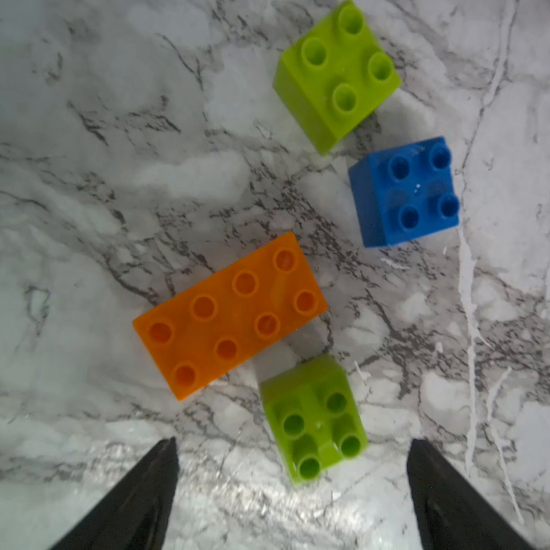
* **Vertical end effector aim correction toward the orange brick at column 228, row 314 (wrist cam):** Up
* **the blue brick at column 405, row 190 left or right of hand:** Right
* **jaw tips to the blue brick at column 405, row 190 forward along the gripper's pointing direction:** 5.0 centimeters
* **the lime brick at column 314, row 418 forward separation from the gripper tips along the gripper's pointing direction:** 1.4 centimeters
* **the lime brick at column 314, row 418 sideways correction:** 0.9 centimeters right
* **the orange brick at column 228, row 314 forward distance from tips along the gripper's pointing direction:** 2.7 centimeters
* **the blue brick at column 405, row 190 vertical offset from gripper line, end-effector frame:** 6.5 centimeters up
